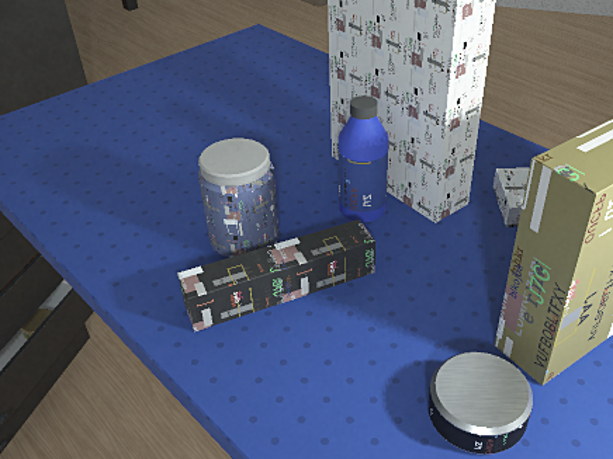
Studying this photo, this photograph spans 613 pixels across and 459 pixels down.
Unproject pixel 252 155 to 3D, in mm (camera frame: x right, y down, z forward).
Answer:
(-56, -78, 694)

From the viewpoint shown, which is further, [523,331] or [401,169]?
[401,169]

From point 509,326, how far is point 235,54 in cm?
76.0

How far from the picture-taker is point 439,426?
0.55 m

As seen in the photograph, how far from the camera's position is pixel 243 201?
2.246 feet

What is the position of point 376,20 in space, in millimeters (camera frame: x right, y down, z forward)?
(75, -226, 707)

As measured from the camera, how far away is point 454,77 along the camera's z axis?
2.166 feet

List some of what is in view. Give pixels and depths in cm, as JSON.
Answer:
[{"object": "jar", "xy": [238, 197], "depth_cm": 68.0}, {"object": "box", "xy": [412, 54], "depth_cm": 68.4}, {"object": "bottle", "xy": [363, 162], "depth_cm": 72.8}]

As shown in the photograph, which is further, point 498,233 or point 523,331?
point 498,233

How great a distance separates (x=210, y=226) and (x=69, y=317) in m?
1.06

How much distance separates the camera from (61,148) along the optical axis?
941mm

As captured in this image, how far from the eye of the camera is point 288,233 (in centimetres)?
77.2

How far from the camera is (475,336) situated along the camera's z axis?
63.7cm

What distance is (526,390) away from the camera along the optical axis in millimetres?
543

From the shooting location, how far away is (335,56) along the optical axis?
2.605 feet

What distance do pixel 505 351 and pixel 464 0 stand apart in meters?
0.33

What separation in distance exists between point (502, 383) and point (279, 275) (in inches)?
9.31
